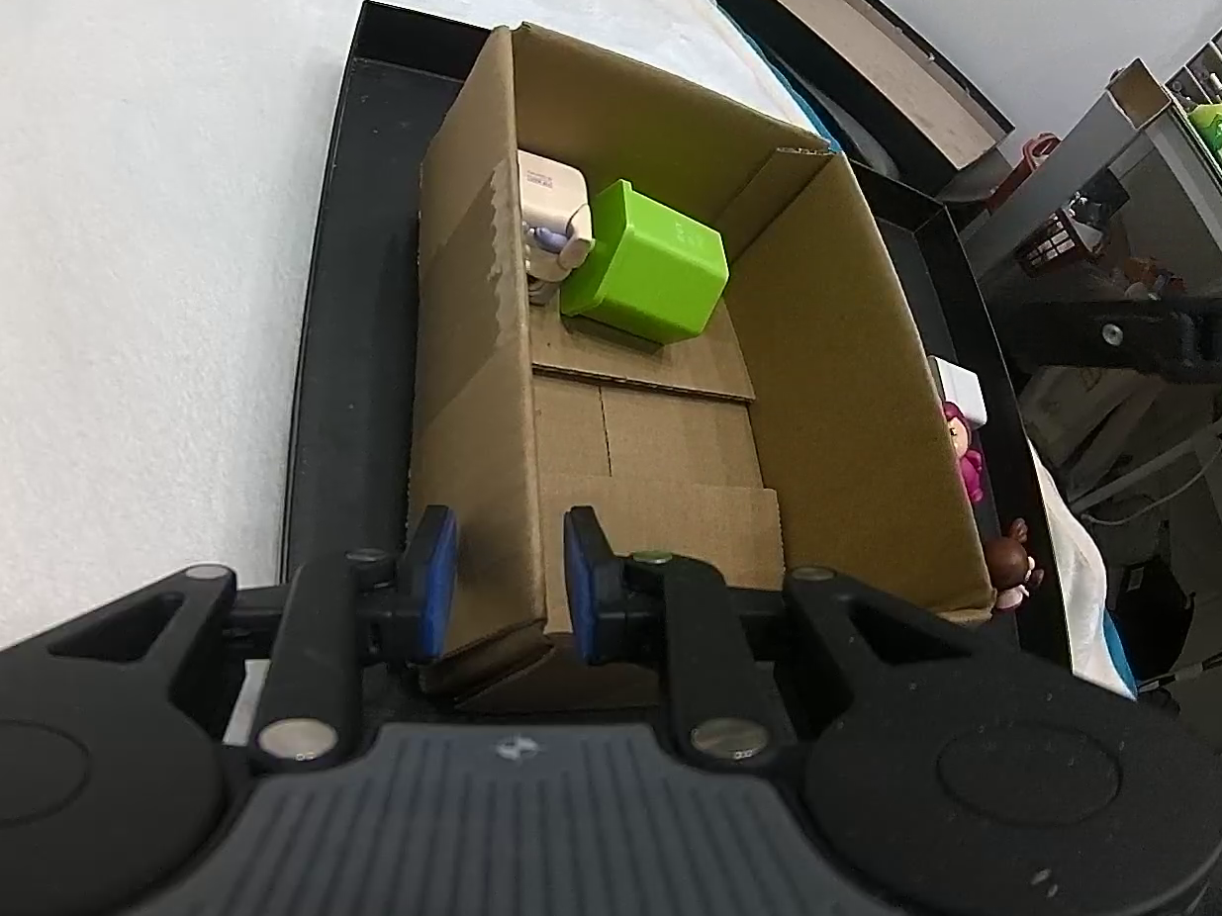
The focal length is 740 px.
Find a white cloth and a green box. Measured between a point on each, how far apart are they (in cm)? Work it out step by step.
White cloth: at (36, 106), depth ≈ 26.5 cm
Green box: at (651, 275), depth ≈ 27.2 cm
Difference in the image plane ≈ 27.5 cm
Depth difference = 27.2 − 26.5 = 0.7 cm
Total distance = √(difference in the image plane² + depth difference²) = √(27.5² + 0.7²) = 27.5 cm
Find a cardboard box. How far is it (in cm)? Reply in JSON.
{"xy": [778, 440], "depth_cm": 29.7}
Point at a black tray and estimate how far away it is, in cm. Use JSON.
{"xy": [410, 60], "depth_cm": 35.9}
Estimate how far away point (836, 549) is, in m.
0.257
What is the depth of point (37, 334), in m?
0.219
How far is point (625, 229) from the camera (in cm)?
26.4
